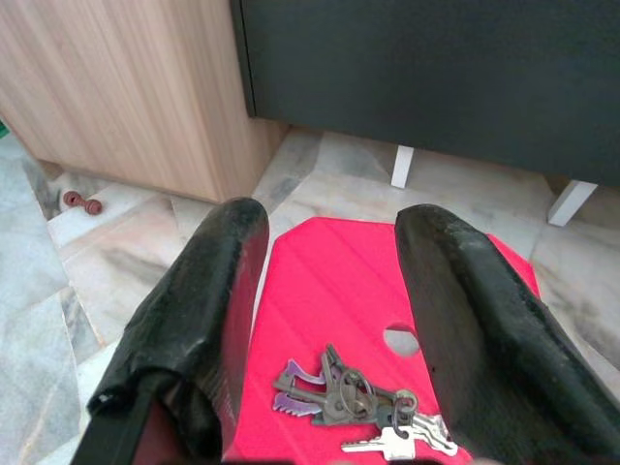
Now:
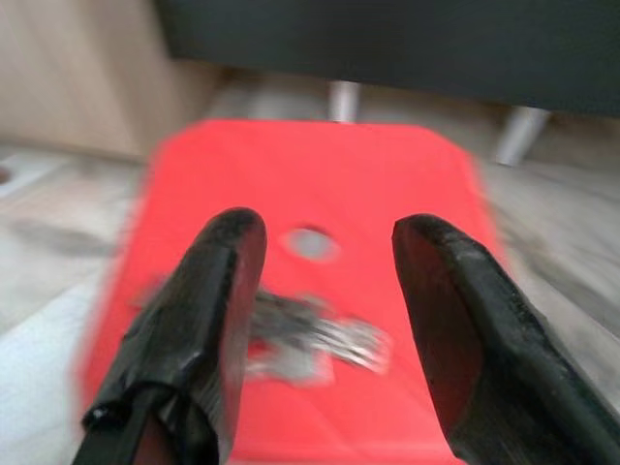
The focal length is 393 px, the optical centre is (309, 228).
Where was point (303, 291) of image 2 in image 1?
[402, 386]
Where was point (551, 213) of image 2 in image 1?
[602, 278]
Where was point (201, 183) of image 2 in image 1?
[314, 279]
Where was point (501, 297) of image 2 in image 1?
on the gripper
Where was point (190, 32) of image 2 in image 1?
[271, 95]
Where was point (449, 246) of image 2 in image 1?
on the gripper
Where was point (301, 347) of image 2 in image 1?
[408, 438]
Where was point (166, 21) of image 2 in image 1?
[251, 85]
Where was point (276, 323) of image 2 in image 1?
[384, 414]
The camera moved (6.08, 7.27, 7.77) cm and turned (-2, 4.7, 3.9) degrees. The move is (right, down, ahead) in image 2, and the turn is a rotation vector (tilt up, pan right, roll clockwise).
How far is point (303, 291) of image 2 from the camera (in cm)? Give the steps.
Match in image 1: (402, 386)
Lens distortion: small
With the camera's turn undone = (402, 386) rotated by (2, -4.7, -3.9) degrees = (377, 362)
Parallax in x = 377 - 303 = 74 px
Pixels from centre = 377 - 309 = 68 px
Depth = (focal length * move right - pixels from centre * move ahead) / parallax = (393 * 6.08 - 68 * 7.77) / 74 = (2389.44 - 528.36) / 74 = 1861.08 / 74 = 25.1 cm
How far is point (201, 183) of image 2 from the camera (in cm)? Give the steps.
Match in image 1: (314, 279)
Lens distortion: small
With the camera's turn undone = (314, 279) rotated by (2, -4.7, -3.9) degrees = (285, 266)
Parallax in x = 285 - 201 = 84 px
Pixels from centre = 285 - 309 = -24 px
Depth = (focal length * move right - pixels from centre * move ahead) / parallax = (393 * 6.08 - (-24) * 7.77) / 84 = (2389.44 - (-186.48)) / 84 = 2575.92 / 84 = 30.7 cm
